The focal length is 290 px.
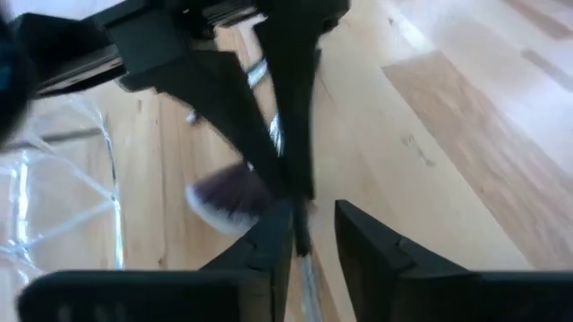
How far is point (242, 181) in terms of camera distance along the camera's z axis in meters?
0.16

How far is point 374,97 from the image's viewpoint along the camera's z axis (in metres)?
0.20

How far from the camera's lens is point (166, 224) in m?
0.17

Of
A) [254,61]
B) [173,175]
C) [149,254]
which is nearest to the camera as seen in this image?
[149,254]

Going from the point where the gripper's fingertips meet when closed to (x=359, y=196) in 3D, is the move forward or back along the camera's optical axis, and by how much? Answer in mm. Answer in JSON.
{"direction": "forward", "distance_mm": 49}

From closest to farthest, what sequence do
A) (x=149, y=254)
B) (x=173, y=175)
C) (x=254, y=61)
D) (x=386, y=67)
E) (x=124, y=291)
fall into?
(x=124, y=291), (x=149, y=254), (x=173, y=175), (x=386, y=67), (x=254, y=61)

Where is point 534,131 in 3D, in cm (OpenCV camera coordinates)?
(14.2, -1.9, 16.5)

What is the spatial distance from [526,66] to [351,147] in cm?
13.5

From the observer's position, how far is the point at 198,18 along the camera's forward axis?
0.337ft

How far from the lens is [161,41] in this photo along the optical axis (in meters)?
0.10

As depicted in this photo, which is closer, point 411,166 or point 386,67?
point 411,166

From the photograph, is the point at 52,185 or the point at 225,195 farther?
the point at 52,185

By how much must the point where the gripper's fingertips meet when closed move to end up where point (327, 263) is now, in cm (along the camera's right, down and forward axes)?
(0.9, 3.0, 3.2)

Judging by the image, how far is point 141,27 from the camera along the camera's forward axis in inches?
3.67

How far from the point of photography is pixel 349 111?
193mm

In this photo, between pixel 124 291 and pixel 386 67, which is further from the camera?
pixel 386 67

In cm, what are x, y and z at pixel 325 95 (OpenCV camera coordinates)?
(2.6, -4.8, 20.4)

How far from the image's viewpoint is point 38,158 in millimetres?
211

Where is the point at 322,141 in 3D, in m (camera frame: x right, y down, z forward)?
(0.022, -0.014, 0.183)

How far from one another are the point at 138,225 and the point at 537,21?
313 millimetres

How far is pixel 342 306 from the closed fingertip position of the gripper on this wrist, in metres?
0.05

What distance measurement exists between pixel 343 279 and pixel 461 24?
21.7cm

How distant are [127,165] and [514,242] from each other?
0.23m

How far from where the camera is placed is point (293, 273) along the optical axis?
14.1 centimetres

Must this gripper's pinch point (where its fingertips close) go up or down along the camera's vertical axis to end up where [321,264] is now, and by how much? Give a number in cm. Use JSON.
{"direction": "down", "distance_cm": 3.0}

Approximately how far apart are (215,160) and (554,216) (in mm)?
184

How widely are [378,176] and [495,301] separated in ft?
0.43
